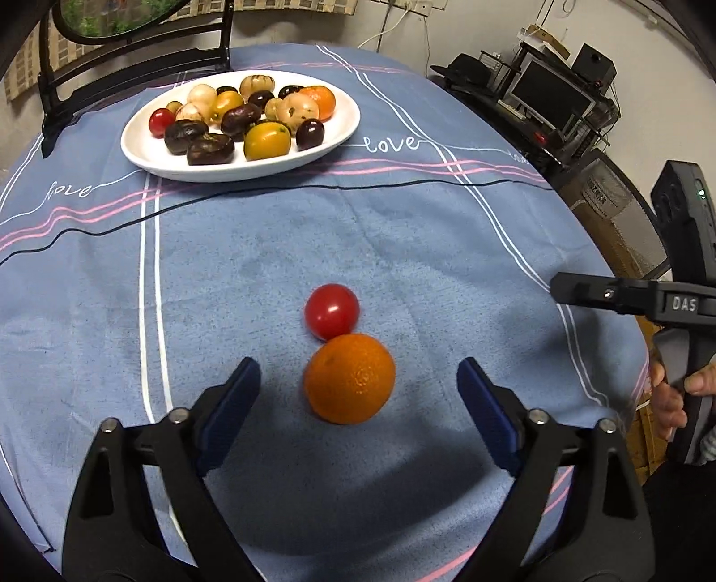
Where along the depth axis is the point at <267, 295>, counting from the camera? Roughly 16.3cm from the viewpoint.
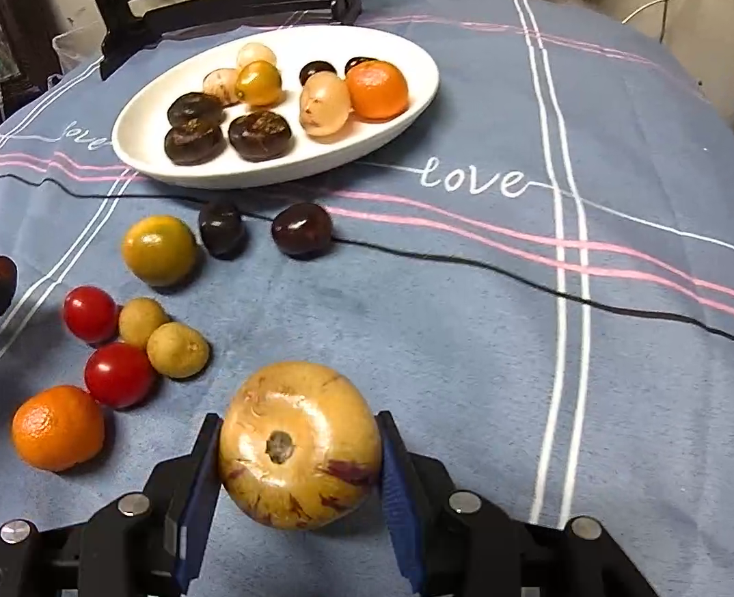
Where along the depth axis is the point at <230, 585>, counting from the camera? Roughly 12.3cm from the viewpoint.
